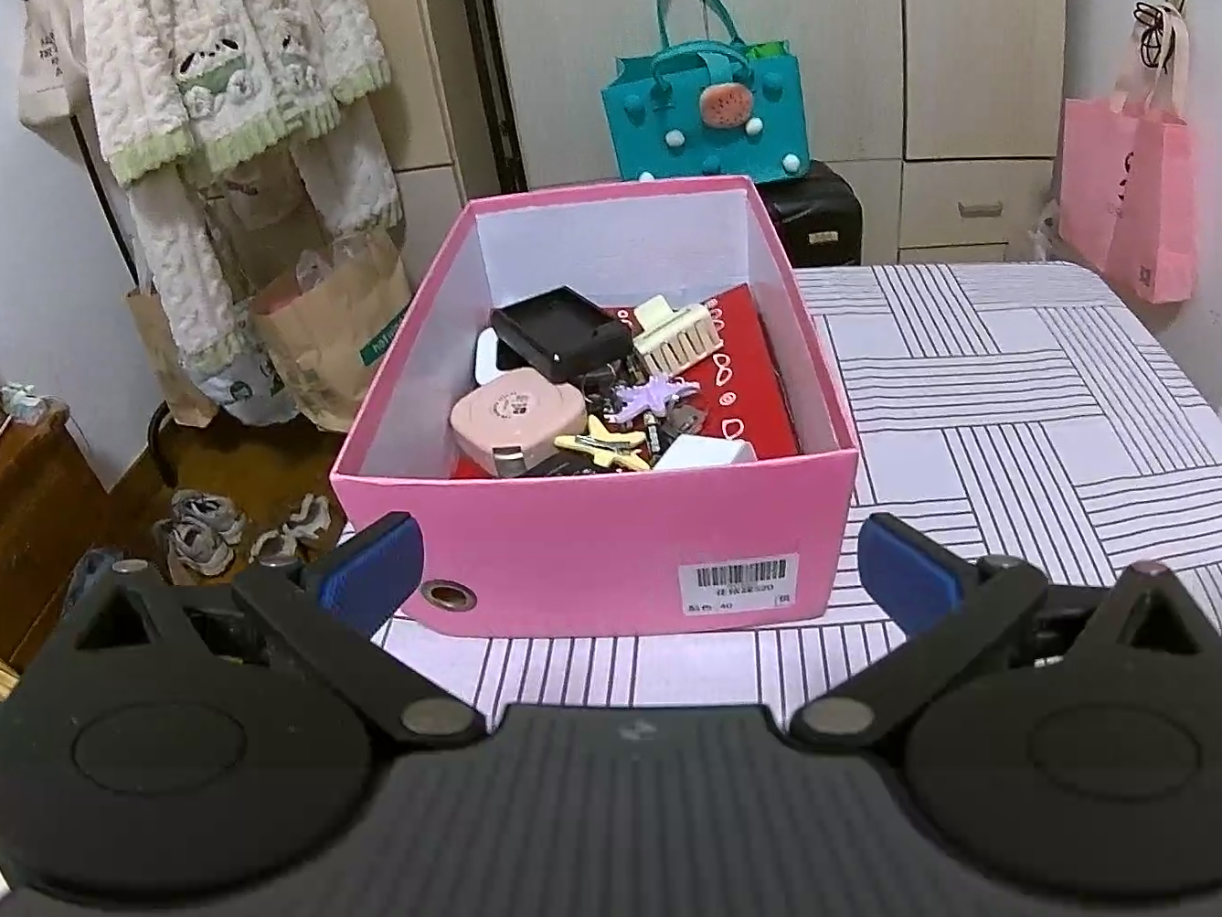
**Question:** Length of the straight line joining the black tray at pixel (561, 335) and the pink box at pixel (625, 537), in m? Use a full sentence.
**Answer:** Taking depth into account, the black tray at pixel (561, 335) and the pink box at pixel (625, 537) are 0.210 meters apart.

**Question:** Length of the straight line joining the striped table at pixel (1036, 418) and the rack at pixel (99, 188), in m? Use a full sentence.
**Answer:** Taking depth into account, the striped table at pixel (1036, 418) and the rack at pixel (99, 188) are 1.755 meters apart.

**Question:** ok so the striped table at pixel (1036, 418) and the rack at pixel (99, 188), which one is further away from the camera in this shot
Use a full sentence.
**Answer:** Given the striped table at pixel (1036, 418) and the rack at pixel (99, 188), the farther one from the lens is the rack.

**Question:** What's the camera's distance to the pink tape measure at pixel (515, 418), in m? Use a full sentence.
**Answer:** Looking through the camera, the pink tape measure at pixel (515, 418) is about 0.393 meters away.

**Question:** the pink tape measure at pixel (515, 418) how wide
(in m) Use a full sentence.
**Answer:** Measured across, the pink tape measure at pixel (515, 418) comes to 0.077 meters.

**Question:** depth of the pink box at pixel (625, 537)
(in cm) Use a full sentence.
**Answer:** Along the camera's viewing axis, the pink box at pixel (625, 537) is 25.9 centimeters out.

